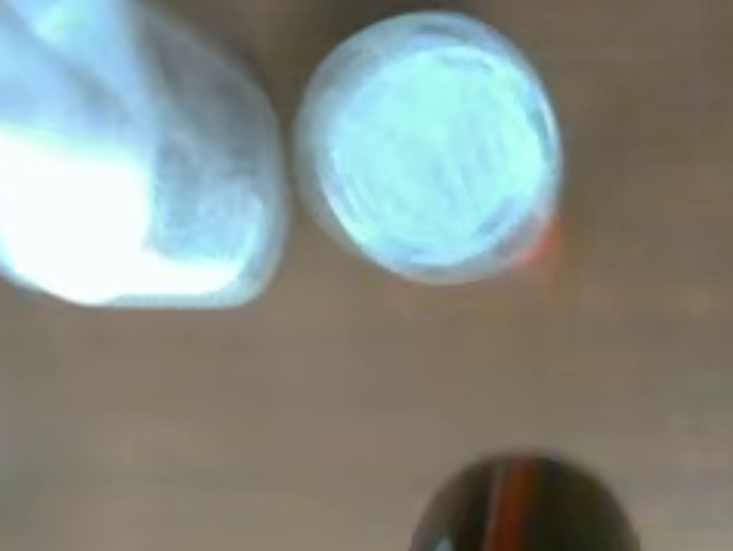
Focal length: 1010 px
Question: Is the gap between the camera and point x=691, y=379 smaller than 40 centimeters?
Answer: Yes

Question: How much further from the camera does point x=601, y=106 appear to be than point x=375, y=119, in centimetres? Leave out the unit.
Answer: 12.5

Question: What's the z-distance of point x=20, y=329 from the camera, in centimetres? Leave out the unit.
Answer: 30.7

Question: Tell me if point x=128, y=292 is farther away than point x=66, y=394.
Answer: No

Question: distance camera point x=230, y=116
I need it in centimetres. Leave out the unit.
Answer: 25.2

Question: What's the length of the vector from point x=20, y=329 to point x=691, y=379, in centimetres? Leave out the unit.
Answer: 19.5

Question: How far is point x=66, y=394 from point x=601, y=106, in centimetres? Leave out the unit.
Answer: 17.5

